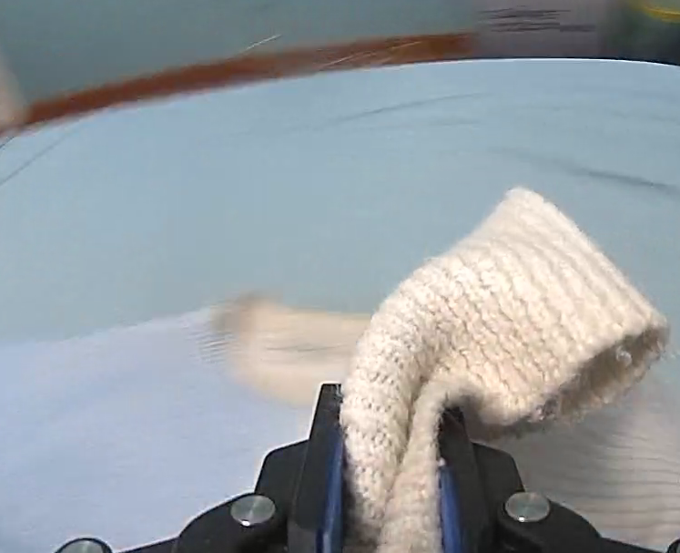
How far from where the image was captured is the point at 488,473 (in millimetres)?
93

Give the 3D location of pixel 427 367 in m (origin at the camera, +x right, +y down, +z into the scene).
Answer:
(0.019, 0.020, 0.118)

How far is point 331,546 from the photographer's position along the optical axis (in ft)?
0.252

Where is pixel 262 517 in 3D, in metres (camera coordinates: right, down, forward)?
(-0.012, 0.036, 0.079)

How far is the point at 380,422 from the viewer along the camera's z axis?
10.5 cm

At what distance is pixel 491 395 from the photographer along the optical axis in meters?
0.120

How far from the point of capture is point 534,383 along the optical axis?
0.399 ft

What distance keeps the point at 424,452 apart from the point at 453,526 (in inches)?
0.89

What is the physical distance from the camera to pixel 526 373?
12.3 centimetres

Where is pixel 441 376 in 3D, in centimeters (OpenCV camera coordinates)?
(2.2, 2.2, 11.9)

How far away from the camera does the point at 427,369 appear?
0.386ft

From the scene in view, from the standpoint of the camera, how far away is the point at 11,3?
5.566 feet

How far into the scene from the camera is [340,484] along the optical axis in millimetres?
92
